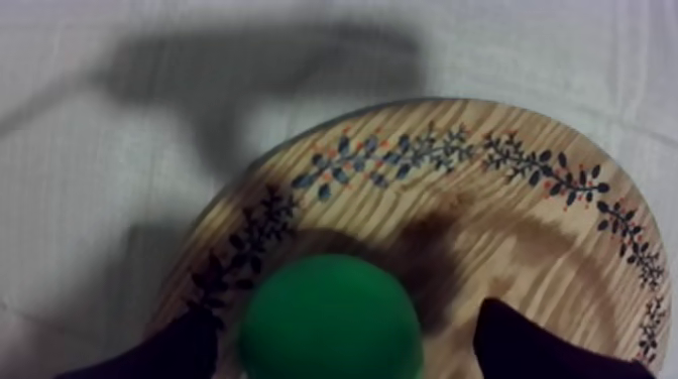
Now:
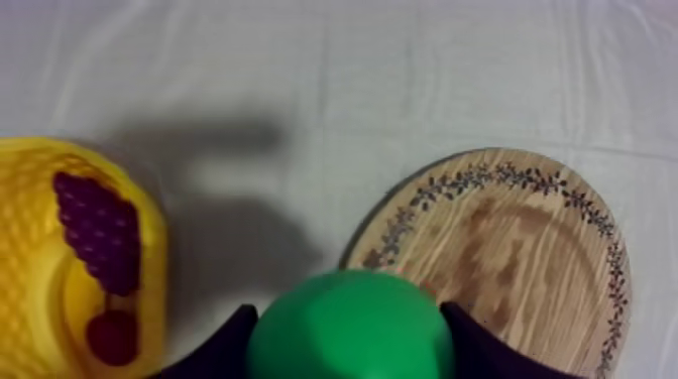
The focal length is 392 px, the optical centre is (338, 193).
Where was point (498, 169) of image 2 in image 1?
[489, 143]
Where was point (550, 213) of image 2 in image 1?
[572, 236]
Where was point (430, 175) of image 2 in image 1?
[344, 133]
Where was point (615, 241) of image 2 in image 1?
[659, 295]
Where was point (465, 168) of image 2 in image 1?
[420, 130]
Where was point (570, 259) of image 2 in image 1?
[585, 316]
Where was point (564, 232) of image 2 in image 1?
[587, 272]
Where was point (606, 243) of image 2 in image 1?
[647, 298]
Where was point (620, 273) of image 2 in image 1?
[653, 345]
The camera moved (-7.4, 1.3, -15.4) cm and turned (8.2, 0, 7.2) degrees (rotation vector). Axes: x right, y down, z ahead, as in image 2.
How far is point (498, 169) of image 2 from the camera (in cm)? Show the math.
In image 1: (489, 143)
Lens distortion: too large to triangulate
Estimated depth ≈ 31.9 cm
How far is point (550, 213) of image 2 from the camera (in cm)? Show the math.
In image 1: (572, 236)
Lens distortion: too large to triangulate
Estimated depth ≈ 31.8 cm
